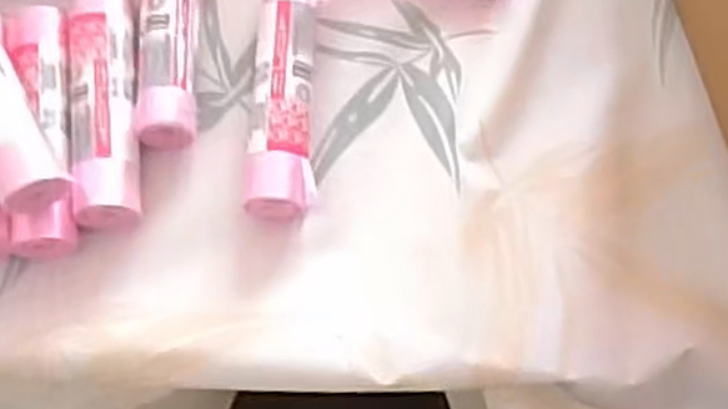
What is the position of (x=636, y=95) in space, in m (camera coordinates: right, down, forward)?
(0.130, -0.052, 0.474)

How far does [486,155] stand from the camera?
1.518 feet

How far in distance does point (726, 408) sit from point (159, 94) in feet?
0.930

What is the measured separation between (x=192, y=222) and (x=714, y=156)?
0.796 feet

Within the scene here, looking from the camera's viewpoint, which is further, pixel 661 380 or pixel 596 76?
pixel 596 76

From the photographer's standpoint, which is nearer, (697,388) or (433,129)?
(697,388)

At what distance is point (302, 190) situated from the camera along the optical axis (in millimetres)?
446

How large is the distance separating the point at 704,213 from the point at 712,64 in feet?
0.232

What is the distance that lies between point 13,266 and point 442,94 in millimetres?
210

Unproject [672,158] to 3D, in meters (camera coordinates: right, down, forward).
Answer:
(0.143, -0.021, 0.460)

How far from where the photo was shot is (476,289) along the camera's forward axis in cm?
43.7

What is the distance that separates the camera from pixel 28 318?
0.437 meters

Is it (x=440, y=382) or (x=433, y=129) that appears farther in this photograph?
(x=433, y=129)

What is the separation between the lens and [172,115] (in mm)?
457

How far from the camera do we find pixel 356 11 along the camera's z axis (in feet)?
1.613

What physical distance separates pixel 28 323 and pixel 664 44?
321 mm

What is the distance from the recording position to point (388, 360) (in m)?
0.426

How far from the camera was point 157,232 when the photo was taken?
1.507 ft

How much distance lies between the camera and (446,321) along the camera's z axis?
1.415 ft

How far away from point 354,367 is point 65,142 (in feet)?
0.536

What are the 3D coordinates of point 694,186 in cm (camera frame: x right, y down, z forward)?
(15.2, -0.8, 45.4)
